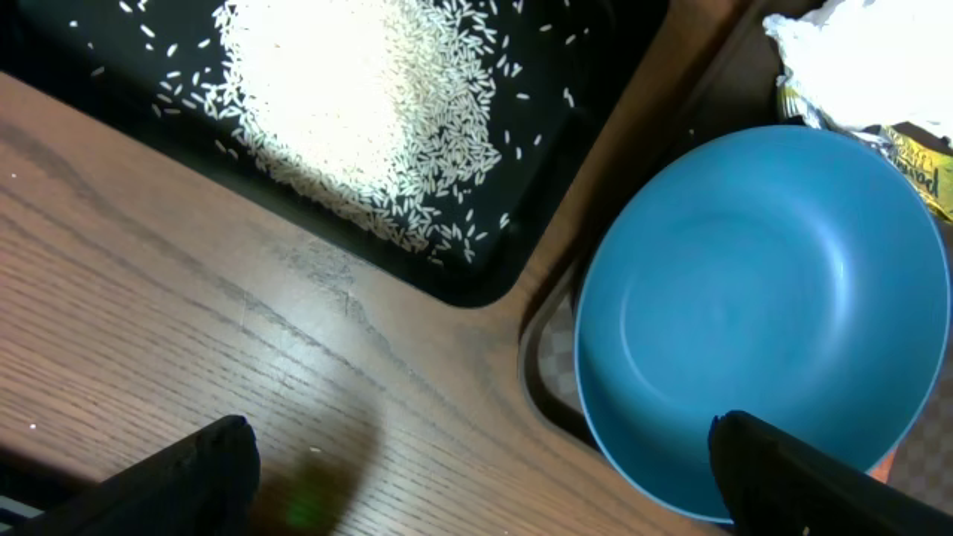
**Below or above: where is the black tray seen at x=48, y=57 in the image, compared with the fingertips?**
Above.

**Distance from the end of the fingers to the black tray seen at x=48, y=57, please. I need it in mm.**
267 millimetres.

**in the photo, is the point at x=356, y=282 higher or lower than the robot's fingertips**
Higher.

